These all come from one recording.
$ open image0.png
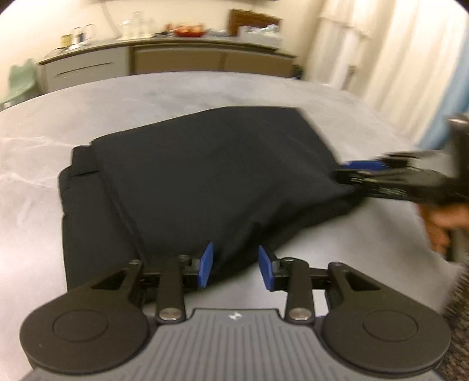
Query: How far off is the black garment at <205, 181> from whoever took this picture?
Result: About 21 cm
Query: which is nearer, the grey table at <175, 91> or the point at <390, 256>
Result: The point at <390, 256>
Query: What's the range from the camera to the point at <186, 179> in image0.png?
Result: About 21 cm
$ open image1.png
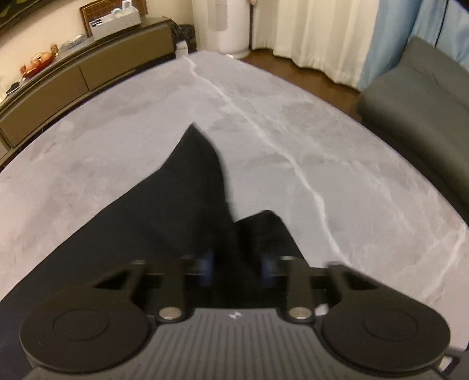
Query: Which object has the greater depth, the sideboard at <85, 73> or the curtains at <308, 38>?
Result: The curtains
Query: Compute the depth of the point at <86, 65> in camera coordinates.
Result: About 81 cm
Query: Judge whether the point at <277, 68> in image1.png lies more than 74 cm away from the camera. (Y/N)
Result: Y
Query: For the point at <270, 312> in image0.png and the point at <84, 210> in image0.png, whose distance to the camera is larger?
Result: The point at <84, 210> in image0.png
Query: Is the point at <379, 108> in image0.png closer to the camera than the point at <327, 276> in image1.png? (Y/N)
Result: N
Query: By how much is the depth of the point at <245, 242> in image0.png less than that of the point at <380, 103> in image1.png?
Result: 37 cm
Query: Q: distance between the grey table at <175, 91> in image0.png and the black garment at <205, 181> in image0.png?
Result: About 30 cm
